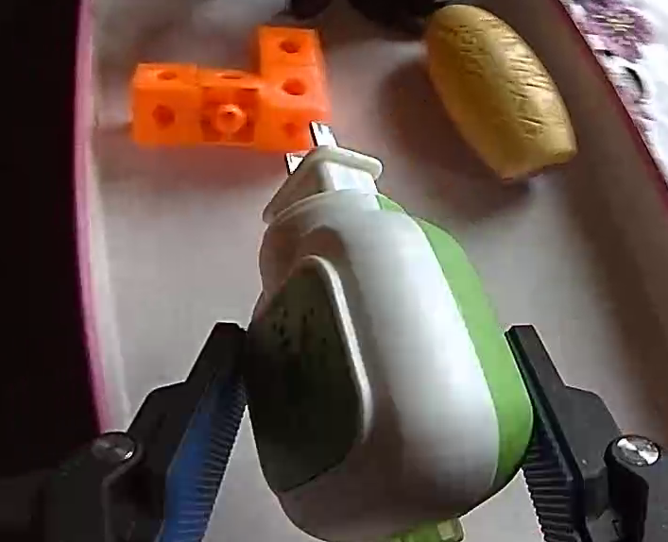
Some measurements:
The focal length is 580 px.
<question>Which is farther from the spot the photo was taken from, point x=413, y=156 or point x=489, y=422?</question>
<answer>Point x=413, y=156</answer>
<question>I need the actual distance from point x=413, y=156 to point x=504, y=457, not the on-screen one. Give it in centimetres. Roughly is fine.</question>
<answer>About 14 cm</answer>
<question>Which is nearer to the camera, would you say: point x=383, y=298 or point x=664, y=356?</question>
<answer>Point x=383, y=298</answer>
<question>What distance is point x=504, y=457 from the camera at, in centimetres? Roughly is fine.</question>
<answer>About 8 cm</answer>
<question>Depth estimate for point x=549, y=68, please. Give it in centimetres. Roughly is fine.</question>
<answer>About 22 cm</answer>
